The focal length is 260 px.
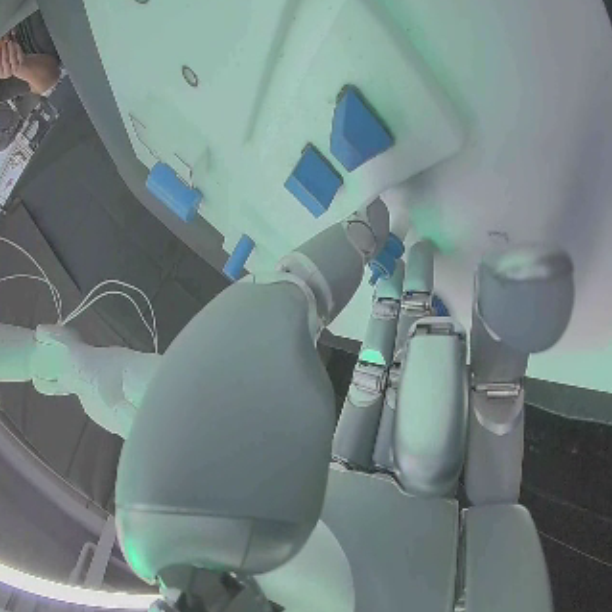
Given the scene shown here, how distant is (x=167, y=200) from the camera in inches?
10.42

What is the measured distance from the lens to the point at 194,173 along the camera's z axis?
0.196 metres

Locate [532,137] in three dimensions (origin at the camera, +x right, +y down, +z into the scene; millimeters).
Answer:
(69, -43, 56)

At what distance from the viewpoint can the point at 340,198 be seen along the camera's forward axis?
13.2 cm

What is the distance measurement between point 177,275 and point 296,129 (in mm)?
1340

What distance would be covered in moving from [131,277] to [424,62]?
1420 millimetres

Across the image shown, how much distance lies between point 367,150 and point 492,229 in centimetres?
6.2

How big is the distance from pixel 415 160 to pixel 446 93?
0.024 meters

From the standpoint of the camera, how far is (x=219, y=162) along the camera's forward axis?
19.2 cm

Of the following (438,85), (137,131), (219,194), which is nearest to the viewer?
(438,85)

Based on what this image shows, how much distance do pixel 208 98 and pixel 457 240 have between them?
0.147m

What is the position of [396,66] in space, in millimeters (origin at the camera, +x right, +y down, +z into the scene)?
(27, -60, 65)

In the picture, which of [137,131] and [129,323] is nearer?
[137,131]

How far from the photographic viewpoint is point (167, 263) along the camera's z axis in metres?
1.254

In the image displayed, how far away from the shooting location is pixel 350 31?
6.4 cm

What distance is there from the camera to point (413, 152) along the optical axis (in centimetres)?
8.5

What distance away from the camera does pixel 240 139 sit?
14.4cm

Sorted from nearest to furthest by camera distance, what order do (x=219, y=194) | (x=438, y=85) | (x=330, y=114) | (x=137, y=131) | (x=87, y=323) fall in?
(x=438, y=85)
(x=330, y=114)
(x=137, y=131)
(x=219, y=194)
(x=87, y=323)

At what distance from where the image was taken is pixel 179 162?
0.610 feet

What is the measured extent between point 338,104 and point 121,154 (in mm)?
499

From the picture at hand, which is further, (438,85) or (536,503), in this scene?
(536,503)

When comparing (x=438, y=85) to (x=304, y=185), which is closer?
(x=438, y=85)

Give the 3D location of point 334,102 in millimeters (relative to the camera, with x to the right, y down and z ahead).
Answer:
(10, -62, 88)
